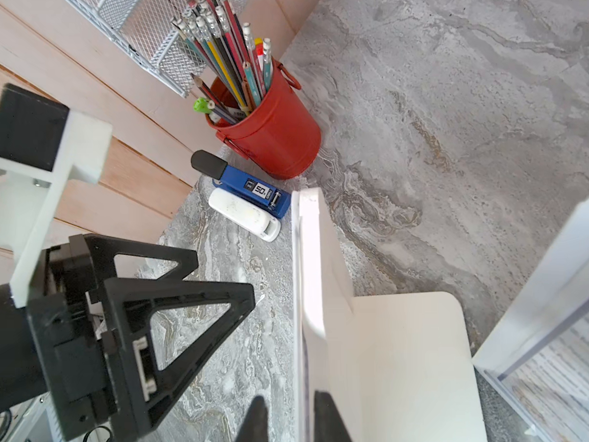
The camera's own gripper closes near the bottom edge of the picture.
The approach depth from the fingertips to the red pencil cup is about 0.307 m.
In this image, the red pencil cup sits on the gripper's left.
